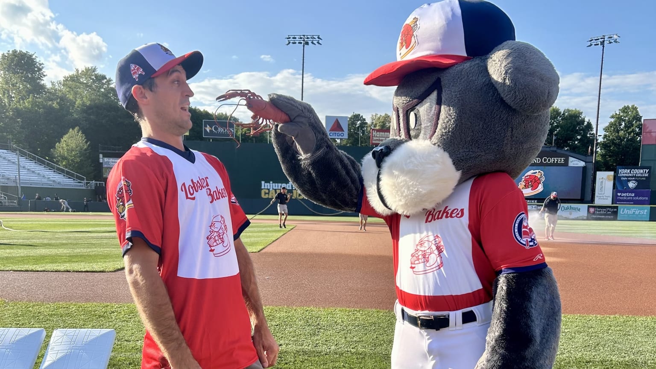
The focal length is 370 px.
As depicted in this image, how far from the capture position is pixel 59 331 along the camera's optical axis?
2.48 m

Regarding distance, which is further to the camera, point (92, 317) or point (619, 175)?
point (619, 175)

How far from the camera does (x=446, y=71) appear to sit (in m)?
1.58

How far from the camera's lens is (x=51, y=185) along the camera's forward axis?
33.7 m

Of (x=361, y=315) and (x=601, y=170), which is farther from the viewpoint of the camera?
(x=601, y=170)

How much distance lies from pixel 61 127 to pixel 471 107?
55.7 meters

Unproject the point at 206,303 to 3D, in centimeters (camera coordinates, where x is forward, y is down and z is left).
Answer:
(174, 55, 57)

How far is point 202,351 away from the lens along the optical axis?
67.9 inches

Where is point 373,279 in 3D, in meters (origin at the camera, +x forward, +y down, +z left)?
(6.68, 1.71, -0.81)

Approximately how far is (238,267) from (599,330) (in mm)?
4525

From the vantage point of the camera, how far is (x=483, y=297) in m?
1.45

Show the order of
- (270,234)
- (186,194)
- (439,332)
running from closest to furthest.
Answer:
(439,332) < (186,194) < (270,234)

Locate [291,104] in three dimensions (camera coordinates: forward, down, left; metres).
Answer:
(1.75, -0.38, 0.17)

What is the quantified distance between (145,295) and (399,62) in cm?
146

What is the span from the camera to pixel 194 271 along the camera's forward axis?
172 cm

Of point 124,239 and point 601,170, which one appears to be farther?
point 601,170

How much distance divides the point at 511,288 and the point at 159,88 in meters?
1.84

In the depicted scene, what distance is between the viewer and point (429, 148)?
145cm

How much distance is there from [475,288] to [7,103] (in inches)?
2515

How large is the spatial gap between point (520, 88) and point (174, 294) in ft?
5.49

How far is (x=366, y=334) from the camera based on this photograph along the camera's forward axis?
4043 mm

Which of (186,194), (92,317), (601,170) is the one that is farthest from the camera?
(601,170)

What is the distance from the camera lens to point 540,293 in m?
1.32
